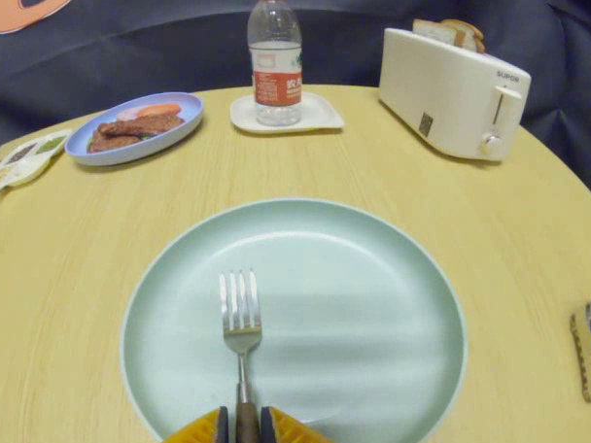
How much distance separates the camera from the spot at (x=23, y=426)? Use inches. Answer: 4.1 in.
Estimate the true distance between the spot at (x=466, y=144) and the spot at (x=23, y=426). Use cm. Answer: 54.0 cm.
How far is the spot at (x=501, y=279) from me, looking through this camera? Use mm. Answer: 230 mm.
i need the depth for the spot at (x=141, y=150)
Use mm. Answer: 335 mm.
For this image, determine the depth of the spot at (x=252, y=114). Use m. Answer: 0.433 m.
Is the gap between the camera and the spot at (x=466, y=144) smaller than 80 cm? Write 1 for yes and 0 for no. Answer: 1
